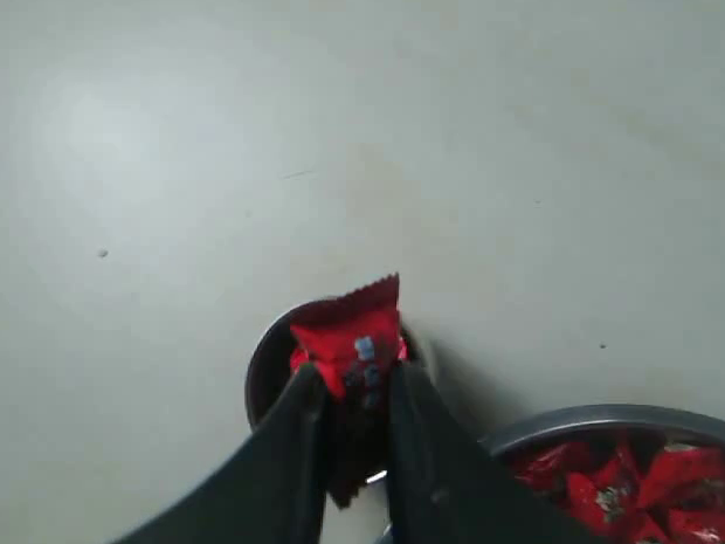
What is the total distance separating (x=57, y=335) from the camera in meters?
0.308

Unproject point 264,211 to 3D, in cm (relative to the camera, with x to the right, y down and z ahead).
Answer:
(-5.2, -3.2, 30.6)

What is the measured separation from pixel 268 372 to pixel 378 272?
0.304ft

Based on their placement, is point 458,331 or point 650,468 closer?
point 650,468

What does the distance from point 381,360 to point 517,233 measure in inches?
7.72

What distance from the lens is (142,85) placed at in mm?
329

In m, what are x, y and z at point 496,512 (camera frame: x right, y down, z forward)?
(0.015, 0.028, 0.068)

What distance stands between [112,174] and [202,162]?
0.052m

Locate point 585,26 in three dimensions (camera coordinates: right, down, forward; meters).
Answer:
(0.117, -0.129, 0.301)

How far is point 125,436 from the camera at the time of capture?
293 mm

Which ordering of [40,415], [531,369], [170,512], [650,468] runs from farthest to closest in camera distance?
1. [40,415]
2. [531,369]
3. [650,468]
4. [170,512]

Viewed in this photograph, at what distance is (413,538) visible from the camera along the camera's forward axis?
0.269 feet

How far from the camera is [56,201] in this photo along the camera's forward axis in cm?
32.3

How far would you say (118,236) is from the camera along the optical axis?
0.314 meters

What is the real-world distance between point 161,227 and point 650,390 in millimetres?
255

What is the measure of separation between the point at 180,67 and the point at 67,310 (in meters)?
0.149

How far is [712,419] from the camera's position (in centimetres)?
22.6

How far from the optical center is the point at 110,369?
301mm

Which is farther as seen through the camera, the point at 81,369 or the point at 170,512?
the point at 81,369

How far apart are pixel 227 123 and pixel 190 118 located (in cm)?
2.2

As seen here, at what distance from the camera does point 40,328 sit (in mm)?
310

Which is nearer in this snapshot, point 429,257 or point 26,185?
point 429,257

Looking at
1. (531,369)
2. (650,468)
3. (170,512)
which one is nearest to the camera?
(170,512)
